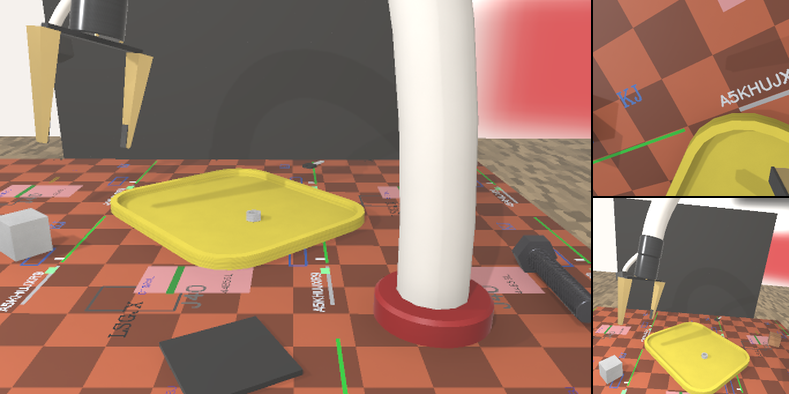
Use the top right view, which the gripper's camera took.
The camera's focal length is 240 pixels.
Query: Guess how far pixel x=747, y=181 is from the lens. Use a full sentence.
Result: The camera sees pixel x=747, y=181 at a depth of 21cm.
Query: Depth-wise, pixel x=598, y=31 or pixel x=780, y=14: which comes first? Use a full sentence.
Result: For pixel x=598, y=31 versus pixel x=780, y=14, closer to the camera is pixel x=780, y=14.
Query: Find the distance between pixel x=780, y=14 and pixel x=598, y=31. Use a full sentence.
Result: The segment joining pixel x=780, y=14 and pixel x=598, y=31 has a length of 13cm.
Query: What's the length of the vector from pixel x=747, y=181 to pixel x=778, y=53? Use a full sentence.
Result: Pixel x=778, y=53 lies at a distance from pixel x=747, y=181 of about 11cm.
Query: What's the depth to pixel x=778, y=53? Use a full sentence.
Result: From where the picture was taken, pixel x=778, y=53 is about 16cm away.
